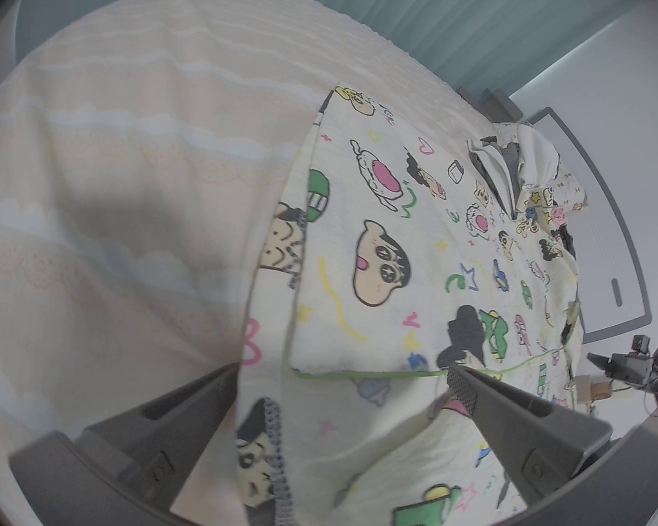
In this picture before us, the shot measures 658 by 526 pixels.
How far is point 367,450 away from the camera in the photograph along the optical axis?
6.8 cm

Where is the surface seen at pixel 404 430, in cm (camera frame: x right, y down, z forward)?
(3.4, 8.0, 7.9)

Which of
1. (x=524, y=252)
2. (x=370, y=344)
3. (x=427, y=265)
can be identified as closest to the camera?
(x=370, y=344)

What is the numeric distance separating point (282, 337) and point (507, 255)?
30.4 centimetres

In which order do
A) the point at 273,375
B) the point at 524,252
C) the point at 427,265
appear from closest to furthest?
the point at 273,375 → the point at 427,265 → the point at 524,252

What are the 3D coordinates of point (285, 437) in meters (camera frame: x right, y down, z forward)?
(-0.016, 0.058, 0.058)

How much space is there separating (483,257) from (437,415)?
0.500 feet

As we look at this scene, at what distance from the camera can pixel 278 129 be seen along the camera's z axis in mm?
116

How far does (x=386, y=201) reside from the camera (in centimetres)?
13.1

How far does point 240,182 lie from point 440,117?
425 mm

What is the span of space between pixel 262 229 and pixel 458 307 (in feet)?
0.410

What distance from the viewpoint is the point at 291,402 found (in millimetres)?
65

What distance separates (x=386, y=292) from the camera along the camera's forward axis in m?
0.101

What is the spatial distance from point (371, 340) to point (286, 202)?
73 mm

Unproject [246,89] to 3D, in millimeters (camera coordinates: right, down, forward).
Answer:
(-61, -122, 119)

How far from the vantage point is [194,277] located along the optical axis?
0.071 meters

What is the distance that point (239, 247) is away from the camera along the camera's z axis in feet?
0.268

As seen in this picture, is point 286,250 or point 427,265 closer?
point 286,250

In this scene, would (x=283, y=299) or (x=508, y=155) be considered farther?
(x=508, y=155)

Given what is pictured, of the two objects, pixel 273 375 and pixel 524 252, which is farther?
pixel 524 252

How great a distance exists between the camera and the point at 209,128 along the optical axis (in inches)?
3.76

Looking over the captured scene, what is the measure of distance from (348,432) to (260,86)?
21.5 centimetres

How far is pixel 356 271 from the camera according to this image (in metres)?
0.097
